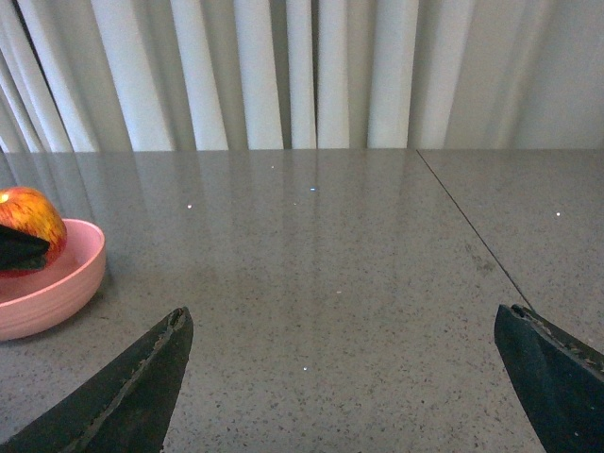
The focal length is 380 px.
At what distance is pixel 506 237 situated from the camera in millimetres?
431

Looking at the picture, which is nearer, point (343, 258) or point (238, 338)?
point (238, 338)

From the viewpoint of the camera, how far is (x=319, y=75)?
63.9 cm

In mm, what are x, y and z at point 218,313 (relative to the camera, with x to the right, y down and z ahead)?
(-73, 72, 325)

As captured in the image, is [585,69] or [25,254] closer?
[25,254]

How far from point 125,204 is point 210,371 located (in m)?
0.33

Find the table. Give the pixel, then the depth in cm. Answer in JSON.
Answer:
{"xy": [377, 237], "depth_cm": 43.3}

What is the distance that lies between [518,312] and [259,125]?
25.48 inches

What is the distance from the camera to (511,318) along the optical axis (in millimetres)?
91

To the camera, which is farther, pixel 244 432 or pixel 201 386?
pixel 201 386

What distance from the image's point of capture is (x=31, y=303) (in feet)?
0.86

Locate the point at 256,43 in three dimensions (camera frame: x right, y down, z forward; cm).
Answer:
(-7.5, -30.4, 60.6)

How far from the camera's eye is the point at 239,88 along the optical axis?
669mm

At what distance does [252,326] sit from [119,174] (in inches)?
16.94

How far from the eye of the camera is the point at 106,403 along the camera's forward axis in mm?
66

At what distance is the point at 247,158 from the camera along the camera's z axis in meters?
0.67

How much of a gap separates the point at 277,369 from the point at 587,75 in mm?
743

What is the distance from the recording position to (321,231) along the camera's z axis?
17.52 inches
